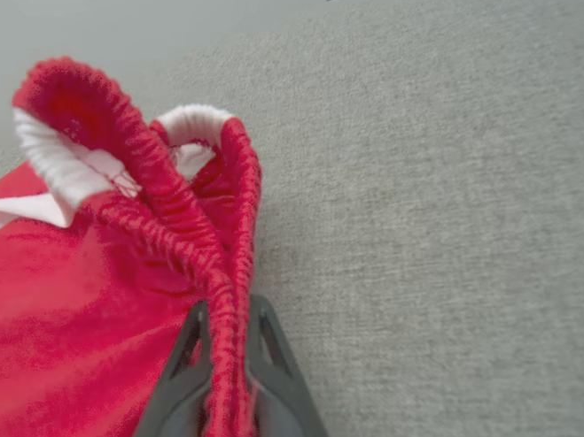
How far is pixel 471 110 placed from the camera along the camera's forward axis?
15.7 centimetres

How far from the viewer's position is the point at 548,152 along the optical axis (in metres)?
0.13

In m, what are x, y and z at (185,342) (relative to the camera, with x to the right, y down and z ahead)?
(-0.021, 0.025, 0.082)

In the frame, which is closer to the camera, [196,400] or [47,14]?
[196,400]

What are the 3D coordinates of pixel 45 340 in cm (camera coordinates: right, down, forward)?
(-7.3, 3.6, 11.8)

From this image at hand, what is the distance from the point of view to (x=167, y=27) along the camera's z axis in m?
0.58

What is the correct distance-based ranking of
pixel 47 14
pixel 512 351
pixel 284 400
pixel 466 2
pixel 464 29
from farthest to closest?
pixel 47 14
pixel 466 2
pixel 464 29
pixel 512 351
pixel 284 400

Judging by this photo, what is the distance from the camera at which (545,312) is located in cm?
10.1

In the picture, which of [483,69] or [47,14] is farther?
[47,14]

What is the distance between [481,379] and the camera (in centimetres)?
9.3

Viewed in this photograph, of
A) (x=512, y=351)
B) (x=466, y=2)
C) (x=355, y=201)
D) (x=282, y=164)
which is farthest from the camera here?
(x=466, y=2)

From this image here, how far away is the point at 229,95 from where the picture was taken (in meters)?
0.22

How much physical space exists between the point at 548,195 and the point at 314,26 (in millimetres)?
177

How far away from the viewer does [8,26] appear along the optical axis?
57.3 cm

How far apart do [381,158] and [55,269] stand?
118mm

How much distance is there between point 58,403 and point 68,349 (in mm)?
19

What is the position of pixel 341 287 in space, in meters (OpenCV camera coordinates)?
(0.013, 0.018, 0.117)

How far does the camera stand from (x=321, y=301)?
0.12 meters

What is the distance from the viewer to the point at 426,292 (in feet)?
0.36

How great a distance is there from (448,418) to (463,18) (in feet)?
0.59

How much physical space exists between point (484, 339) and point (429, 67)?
0.12m

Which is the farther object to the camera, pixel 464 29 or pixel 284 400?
pixel 464 29
